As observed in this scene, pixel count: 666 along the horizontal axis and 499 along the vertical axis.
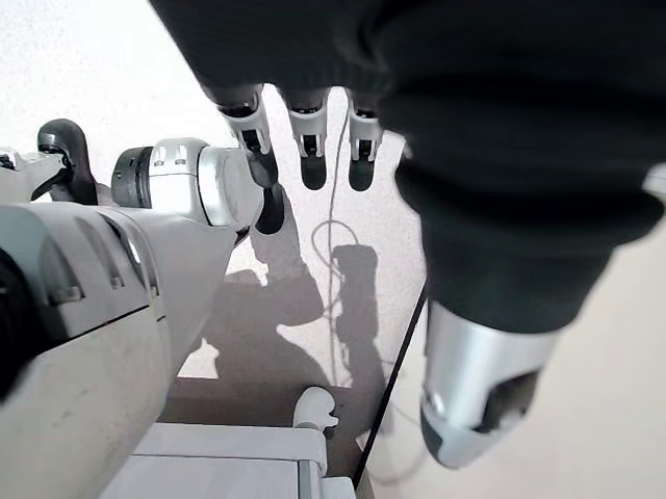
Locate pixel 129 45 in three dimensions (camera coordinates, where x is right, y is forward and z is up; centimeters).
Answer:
(-32.1, 53.0, 37.0)

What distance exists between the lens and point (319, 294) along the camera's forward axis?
0.72 metres

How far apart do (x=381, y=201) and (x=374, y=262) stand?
0.13 meters

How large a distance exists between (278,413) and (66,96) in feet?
2.52

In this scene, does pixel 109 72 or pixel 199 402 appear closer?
pixel 109 72

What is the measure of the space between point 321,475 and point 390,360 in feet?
0.95

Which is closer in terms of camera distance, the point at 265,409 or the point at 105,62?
the point at 105,62

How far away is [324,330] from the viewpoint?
2.449ft

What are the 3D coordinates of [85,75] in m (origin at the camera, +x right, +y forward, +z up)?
(-0.399, 0.538, 0.326)

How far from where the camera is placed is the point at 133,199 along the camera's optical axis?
9.70 inches

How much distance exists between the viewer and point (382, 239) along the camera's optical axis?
69.4 centimetres

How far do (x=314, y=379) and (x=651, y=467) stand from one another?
59.6 centimetres

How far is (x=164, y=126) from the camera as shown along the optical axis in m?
0.57

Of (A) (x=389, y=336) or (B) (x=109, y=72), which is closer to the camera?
(B) (x=109, y=72)

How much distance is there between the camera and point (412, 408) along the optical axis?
0.73 meters

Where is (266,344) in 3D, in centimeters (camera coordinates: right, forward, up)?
(-14.1, 74.9, -17.0)

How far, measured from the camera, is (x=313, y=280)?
0.71 meters

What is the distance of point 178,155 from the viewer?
0.818 feet

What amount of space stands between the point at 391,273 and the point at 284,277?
242 mm

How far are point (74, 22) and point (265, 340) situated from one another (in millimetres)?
656

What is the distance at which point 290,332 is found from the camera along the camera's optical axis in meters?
0.74
